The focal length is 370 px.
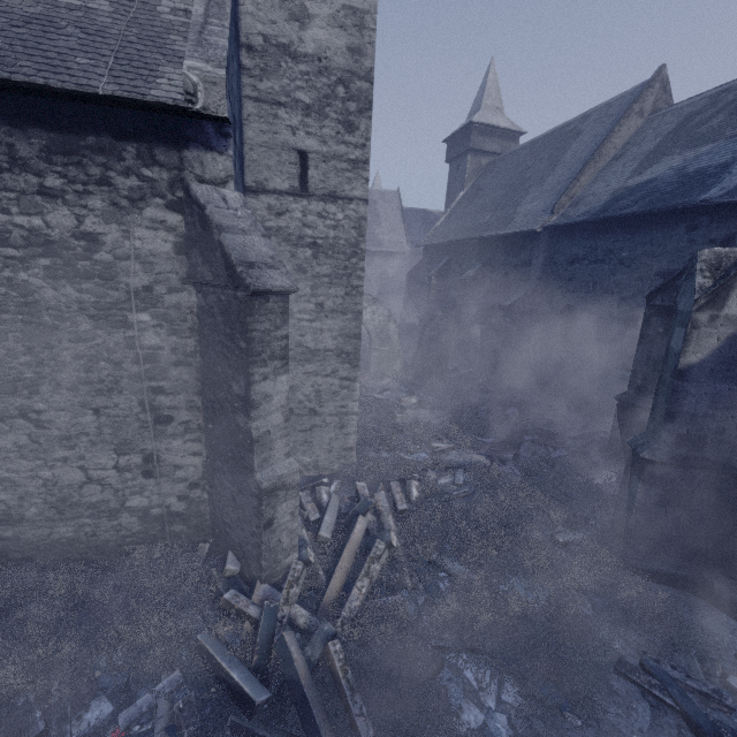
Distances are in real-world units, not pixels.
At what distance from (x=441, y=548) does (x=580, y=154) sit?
17716mm

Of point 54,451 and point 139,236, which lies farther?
point 54,451

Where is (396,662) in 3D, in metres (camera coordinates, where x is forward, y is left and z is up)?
(4.61, -0.35, -3.68)

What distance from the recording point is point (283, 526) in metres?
5.39

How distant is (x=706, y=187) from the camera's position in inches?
397

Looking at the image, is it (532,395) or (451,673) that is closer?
(451,673)

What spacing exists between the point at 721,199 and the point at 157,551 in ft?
48.3

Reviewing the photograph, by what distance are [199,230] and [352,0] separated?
19.2ft

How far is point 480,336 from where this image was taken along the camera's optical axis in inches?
798

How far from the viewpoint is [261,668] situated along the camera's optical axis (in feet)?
14.6

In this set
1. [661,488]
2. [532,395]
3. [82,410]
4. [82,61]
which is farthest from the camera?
[532,395]

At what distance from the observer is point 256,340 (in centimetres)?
457

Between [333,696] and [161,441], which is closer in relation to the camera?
[333,696]

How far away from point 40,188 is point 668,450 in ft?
32.4

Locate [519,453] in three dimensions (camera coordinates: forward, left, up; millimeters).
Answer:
(10398, -4273, -2388)

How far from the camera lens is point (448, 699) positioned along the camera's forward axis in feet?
14.7

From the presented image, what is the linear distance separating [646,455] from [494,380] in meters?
10.7

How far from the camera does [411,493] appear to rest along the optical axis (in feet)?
26.7

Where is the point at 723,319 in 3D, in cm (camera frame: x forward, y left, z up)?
(547, -528, 73)

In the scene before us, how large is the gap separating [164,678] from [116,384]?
3.88 meters

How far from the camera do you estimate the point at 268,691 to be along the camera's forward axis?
423 centimetres

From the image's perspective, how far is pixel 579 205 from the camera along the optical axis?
47.6 ft

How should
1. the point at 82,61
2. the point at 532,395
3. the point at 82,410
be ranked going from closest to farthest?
the point at 82,61
the point at 82,410
the point at 532,395
